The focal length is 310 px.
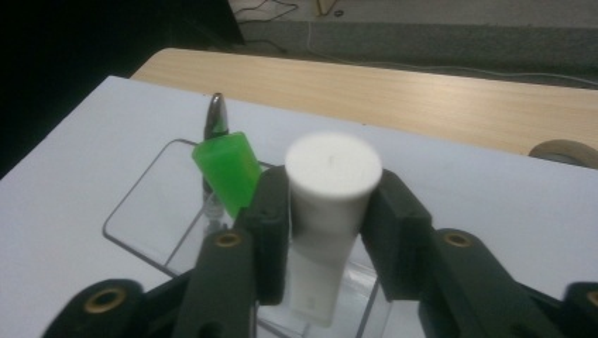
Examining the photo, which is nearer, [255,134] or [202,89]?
[255,134]

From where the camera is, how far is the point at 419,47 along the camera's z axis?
1.338m

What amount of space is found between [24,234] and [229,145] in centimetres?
31.5

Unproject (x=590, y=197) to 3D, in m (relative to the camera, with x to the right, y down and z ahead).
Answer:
(0.187, 0.018, 0.194)

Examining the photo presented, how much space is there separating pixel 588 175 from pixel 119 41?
139.9cm

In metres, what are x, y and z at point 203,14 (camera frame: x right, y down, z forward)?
(-0.417, -0.692, 1.352)

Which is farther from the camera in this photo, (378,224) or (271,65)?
(271,65)

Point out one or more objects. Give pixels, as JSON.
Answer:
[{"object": "clear organizer", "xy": [153, 211]}]

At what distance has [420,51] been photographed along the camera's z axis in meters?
1.321

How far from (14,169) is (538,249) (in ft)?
1.752

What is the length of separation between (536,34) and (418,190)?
1.397 m

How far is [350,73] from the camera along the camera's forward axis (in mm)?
350

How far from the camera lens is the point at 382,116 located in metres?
0.302

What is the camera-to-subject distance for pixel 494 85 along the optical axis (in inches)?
11.44

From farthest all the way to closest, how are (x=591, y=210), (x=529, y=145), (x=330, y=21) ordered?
(x=330, y=21), (x=529, y=145), (x=591, y=210)

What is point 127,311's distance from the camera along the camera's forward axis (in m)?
0.054

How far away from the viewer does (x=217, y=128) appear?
133 mm

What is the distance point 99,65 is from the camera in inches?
44.64
